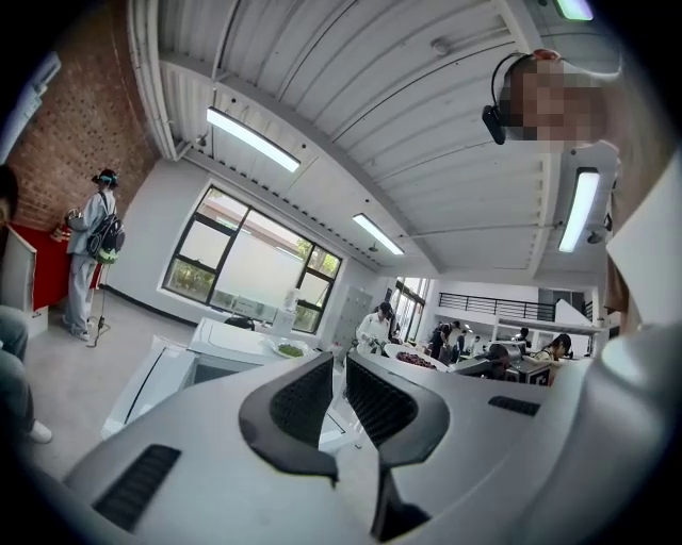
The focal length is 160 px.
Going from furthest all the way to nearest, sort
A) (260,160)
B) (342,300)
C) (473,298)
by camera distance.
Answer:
(473,298)
(342,300)
(260,160)

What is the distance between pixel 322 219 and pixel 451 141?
9.155 feet

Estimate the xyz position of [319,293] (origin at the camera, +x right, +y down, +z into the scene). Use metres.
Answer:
(-0.569, 0.493, 4.303)

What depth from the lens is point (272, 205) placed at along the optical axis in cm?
304.2

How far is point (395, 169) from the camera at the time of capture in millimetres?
1676

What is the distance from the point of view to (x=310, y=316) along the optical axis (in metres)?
4.202

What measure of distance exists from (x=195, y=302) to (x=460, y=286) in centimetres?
868.0

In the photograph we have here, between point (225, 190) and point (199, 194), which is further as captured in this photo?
point (225, 190)

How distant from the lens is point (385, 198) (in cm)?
211.0

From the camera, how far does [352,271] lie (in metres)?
4.491

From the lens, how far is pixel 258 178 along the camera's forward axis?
2579mm

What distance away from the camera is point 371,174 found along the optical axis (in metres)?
1.863

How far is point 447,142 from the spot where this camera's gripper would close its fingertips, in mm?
1941

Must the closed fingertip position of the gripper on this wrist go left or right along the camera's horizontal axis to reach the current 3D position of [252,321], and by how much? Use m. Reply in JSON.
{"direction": "left", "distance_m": 1.564}

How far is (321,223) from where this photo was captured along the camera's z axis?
362.1 centimetres

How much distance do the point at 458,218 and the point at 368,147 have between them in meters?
1.620

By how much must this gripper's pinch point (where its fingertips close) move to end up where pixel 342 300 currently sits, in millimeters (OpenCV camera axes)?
(47, 571, 3763)

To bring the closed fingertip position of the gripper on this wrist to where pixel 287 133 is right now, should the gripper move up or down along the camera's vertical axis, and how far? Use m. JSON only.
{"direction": "up", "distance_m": 1.784}

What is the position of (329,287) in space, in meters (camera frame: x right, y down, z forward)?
(-0.291, 0.359, 4.445)

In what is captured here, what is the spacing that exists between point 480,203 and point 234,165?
3.930 metres

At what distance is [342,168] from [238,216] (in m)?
2.499

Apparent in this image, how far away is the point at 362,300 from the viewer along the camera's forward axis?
4.148 m

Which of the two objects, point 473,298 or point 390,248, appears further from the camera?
point 473,298

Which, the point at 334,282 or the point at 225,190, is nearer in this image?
the point at 225,190

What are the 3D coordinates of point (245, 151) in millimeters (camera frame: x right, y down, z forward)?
(-1487, -1946, 1959)

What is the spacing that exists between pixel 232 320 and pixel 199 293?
3.511 ft

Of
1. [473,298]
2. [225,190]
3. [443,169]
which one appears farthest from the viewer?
[473,298]
